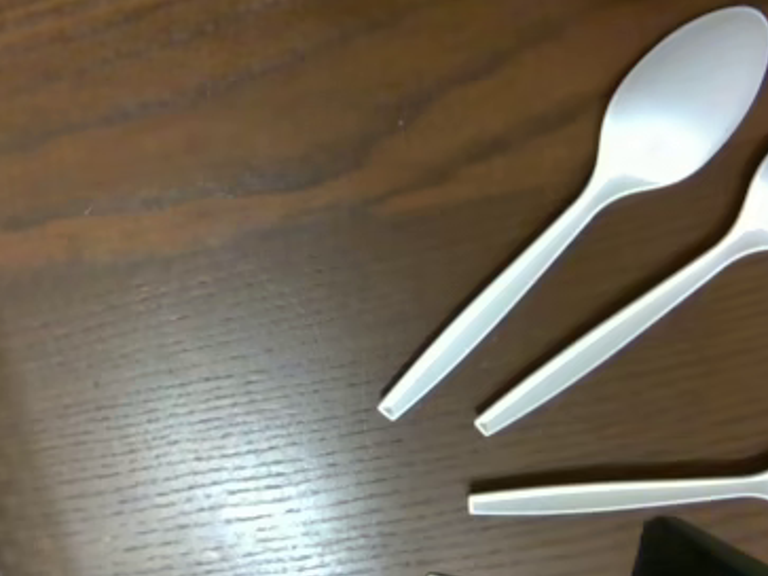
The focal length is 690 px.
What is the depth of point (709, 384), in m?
0.23
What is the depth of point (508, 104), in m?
0.21
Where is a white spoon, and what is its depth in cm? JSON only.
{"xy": [682, 96], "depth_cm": 20.5}
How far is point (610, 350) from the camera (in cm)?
23.0
